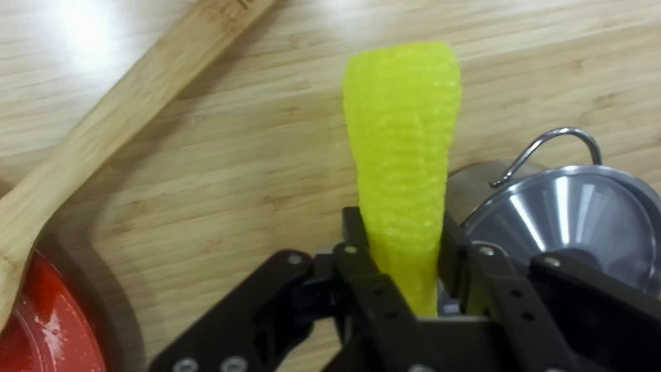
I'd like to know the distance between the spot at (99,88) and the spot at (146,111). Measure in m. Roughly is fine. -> 0.03 m
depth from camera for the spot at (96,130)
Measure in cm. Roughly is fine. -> 17 cm
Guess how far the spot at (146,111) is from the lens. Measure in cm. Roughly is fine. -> 17 cm
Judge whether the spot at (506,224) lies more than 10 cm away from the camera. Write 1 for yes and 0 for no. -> 1
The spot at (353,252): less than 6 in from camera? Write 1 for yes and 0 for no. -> 1
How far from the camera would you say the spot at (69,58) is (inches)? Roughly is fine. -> 7 in
